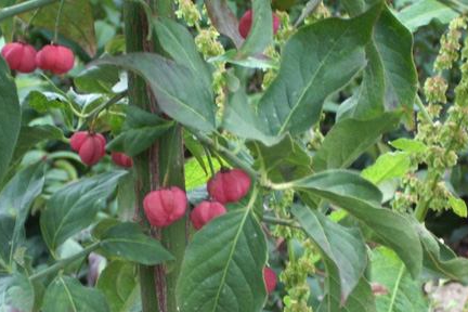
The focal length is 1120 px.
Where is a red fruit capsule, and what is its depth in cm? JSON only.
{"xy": [165, 206], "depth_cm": 39.5}
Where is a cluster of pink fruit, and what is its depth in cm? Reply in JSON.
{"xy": [38, 59], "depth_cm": 42.5}
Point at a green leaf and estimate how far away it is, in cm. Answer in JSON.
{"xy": [218, 299], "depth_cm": 36.3}
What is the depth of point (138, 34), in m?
0.40
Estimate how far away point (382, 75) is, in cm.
40.6
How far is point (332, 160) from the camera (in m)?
0.42
